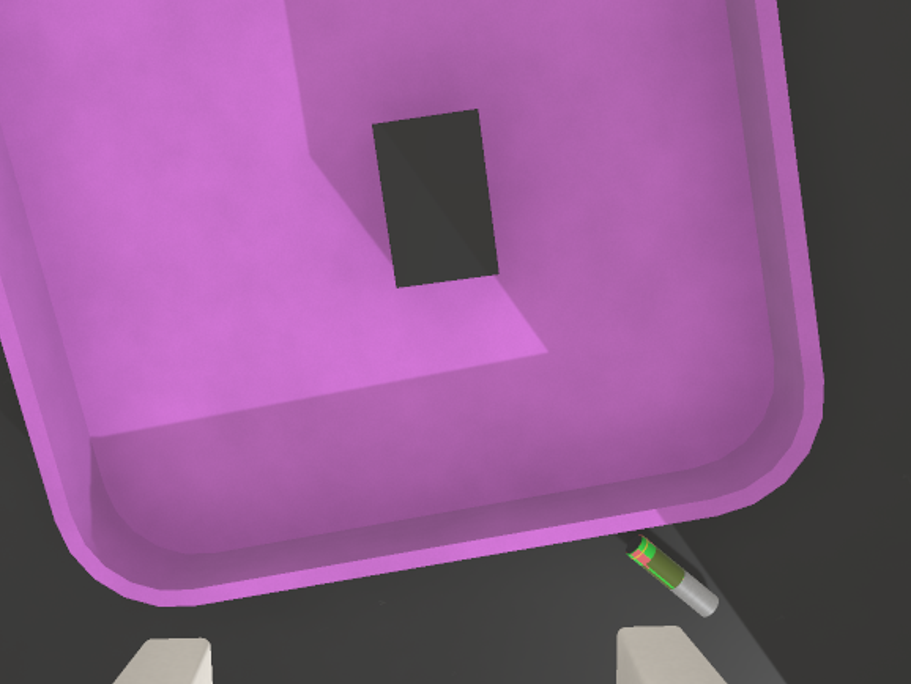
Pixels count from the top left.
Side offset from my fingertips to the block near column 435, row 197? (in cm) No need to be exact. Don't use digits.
One centimetre right
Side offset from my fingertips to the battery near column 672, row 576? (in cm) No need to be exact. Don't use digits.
Eleven centimetres right
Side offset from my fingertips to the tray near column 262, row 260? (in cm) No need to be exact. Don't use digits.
Six centimetres left
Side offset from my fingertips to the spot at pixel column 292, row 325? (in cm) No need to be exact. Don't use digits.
Five centimetres left
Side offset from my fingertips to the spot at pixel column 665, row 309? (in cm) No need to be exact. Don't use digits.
Ten centimetres right
